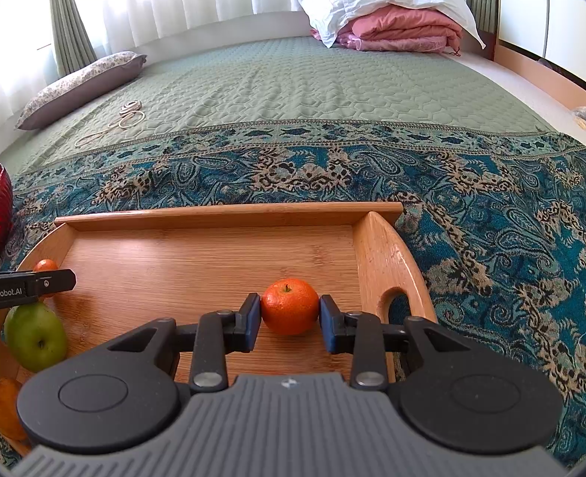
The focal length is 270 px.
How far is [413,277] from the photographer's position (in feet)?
0.51

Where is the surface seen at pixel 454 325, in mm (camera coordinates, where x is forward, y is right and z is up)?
(164, 113, -61)

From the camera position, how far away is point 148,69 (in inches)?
40.48

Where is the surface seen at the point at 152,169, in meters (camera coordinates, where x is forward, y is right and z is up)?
(0.330, -0.188, 0.092)

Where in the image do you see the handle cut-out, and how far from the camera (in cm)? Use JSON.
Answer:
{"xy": [395, 304], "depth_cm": 17.5}

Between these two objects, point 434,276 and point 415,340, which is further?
point 434,276

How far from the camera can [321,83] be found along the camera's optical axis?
1.752ft

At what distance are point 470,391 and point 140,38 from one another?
5.613ft

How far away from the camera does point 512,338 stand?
147 mm

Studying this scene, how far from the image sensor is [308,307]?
134mm

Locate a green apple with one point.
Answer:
[34, 338]

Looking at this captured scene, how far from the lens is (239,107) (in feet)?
1.51

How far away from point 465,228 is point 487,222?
3.0cm

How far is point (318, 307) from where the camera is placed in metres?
0.14

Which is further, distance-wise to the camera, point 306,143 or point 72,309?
point 306,143

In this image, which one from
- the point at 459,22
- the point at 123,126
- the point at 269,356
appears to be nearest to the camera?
the point at 269,356

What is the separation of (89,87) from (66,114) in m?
0.17

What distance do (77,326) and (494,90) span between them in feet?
3.15

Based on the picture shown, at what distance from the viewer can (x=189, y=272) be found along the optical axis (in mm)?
208
